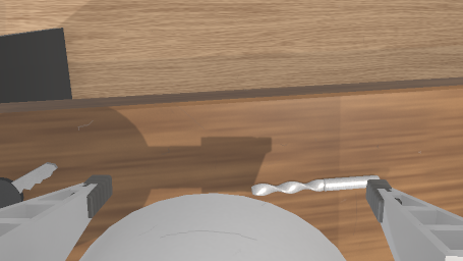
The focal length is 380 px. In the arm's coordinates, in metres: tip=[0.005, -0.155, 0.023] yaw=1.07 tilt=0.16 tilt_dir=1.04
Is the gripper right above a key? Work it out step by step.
Key: pixel (10, 189)
Where the gripper would land: (226, 122)
Error right in the image ≈ -0.122 m
Error up in the image ≈ -0.035 m
Image right, in the arm's axes = (cos(yaw), sin(yaw)) = (cos(1.07), sin(1.07)) = (0.480, 0.877)
Image up, in the arm's axes = (-sin(yaw), cos(yaw)) = (-0.877, 0.480)
Move = error right · image right + error up · image up = -0.122 · (0.480, 0.877) + (-0.035) · (-0.877, 0.480) = (-0.028, -0.124) m
Goal = tip + move = (0.005, -0.155) + (-0.028, -0.124) = (-0.023, -0.279) m
Length of the move = √((-0.028)² + (-0.124)²) = 0.127 m
Lined up (within 0.02 m)? 0.127 ≥ 0.02, so no
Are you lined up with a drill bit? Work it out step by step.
Drill bit: pixel (314, 185)
Where the gripper would land: (226, 122)
Error right in the image ≈ 0.057 m
Error up in the image ≈ -0.042 m
Image right, in the arm's axes = (cos(yaw), sin(yaw)) = (cos(1.07), sin(1.07)) = (0.480, 0.877)
Image up, in the arm's axes = (-sin(yaw), cos(yaw)) = (-0.877, 0.480)
Move = error right · image right + error up · image up = 0.057 · (0.480, 0.877) + (-0.042) · (-0.877, 0.480) = (0.064, 0.030) m
Goal = tip + move = (0.005, -0.155) + (0.064, 0.030) = (0.069, -0.125) m
Length of the move = √(0.064² + 0.030²) = 0.071 m
Lined up (within 0.02 m)? 0.071 ≥ 0.02, so no
